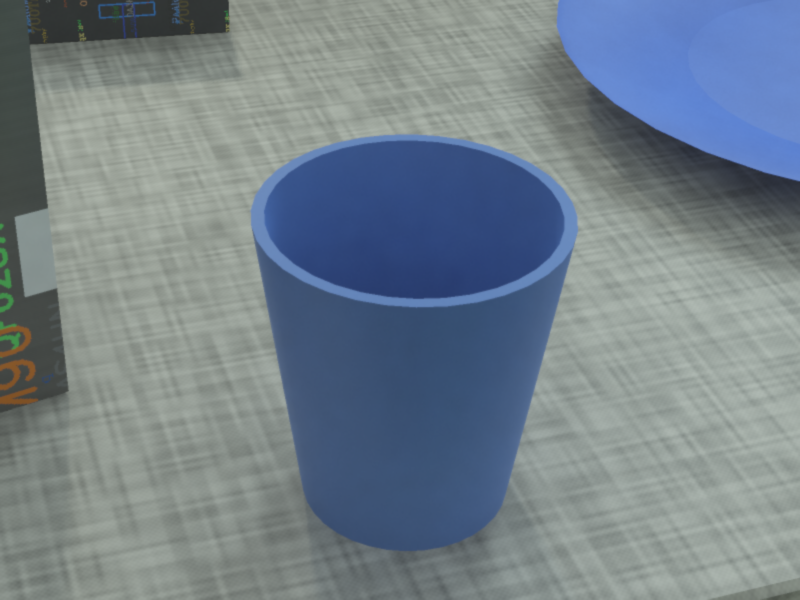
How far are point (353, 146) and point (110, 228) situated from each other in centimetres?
13.9

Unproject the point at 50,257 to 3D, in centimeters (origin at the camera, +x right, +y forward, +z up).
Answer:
(-8.8, 40.8, 1.1)

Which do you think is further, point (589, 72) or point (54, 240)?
point (589, 72)

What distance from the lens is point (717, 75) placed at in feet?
1.94

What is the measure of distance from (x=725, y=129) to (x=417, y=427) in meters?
0.23

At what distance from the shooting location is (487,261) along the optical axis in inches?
15.66

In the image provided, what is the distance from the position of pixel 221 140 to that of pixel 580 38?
0.14 metres

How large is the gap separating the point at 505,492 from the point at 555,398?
0.05 meters

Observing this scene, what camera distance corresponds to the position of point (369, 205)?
0.40 metres

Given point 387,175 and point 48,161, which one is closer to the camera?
point 387,175

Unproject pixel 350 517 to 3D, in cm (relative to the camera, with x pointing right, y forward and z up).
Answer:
(-1.2, 38.4, -5.1)

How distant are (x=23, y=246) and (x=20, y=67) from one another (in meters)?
0.05

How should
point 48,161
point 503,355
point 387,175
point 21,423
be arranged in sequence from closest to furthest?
point 503,355, point 387,175, point 21,423, point 48,161

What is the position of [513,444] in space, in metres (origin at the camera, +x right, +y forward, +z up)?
(0.027, 0.382, -0.034)

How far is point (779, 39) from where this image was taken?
0.62 meters

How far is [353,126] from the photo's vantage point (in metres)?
0.56

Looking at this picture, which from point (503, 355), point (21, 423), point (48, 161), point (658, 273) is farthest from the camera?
point (48, 161)

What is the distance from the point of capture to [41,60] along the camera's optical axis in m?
0.59

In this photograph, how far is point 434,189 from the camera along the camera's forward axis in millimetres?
396

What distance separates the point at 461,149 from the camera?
39.0 cm

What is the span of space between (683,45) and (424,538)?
289 millimetres

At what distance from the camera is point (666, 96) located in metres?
0.56

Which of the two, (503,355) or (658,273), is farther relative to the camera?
(658,273)
